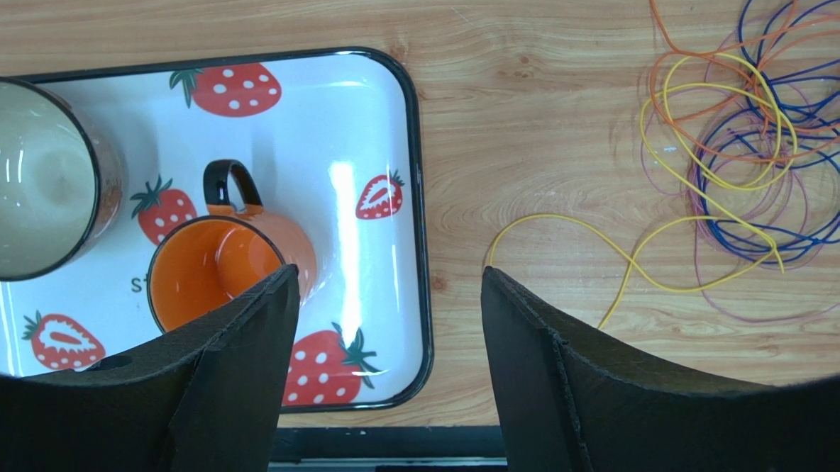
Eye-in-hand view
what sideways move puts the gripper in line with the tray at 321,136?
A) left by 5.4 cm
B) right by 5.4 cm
A

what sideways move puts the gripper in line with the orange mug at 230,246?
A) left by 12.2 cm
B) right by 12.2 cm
A

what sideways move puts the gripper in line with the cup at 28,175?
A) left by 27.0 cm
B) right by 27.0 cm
A

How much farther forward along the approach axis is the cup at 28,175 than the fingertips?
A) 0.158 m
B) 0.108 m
A

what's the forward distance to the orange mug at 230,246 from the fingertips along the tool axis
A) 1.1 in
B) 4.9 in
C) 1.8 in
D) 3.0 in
B

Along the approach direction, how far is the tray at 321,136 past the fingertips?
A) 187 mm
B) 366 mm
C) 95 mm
A

